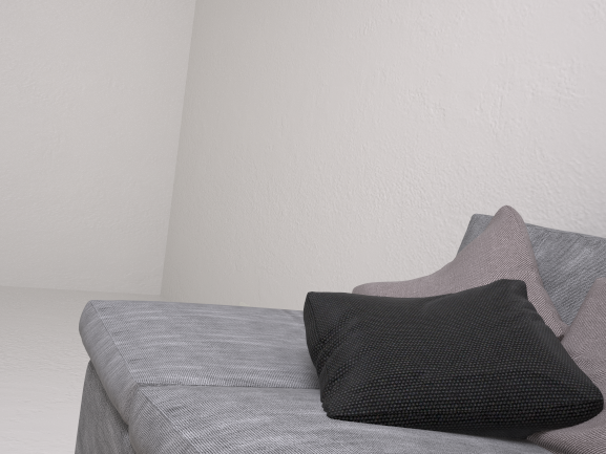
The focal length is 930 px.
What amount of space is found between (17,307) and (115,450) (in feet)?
9.84

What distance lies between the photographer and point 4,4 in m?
4.78

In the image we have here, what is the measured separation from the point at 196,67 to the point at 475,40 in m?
2.63

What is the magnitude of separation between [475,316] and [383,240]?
158cm

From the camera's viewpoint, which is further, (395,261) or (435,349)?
(395,261)

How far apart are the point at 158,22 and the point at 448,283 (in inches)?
146

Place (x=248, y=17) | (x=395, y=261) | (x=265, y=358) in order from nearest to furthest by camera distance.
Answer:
1. (x=265, y=358)
2. (x=395, y=261)
3. (x=248, y=17)

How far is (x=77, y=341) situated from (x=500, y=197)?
6.62 feet

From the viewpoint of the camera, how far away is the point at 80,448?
1.80 m

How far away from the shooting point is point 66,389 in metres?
3.09

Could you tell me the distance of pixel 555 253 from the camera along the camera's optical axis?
1.89 meters

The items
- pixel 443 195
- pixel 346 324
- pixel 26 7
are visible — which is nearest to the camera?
pixel 346 324

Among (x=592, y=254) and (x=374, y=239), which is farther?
(x=374, y=239)

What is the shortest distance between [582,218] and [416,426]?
1.09 metres

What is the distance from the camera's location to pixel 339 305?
161 centimetres

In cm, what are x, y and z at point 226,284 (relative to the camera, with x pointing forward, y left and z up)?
(439, 36, -27)

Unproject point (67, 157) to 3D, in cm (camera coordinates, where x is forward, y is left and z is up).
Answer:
(502, 128, 38)

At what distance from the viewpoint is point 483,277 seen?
5.82ft

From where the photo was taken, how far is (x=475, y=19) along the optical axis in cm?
273

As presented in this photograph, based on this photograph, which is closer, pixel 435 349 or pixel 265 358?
pixel 435 349

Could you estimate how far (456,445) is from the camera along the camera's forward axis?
132cm

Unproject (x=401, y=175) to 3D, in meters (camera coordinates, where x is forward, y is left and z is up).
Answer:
(3.04, -0.32, 0.17)

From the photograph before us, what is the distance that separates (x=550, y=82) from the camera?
241 centimetres
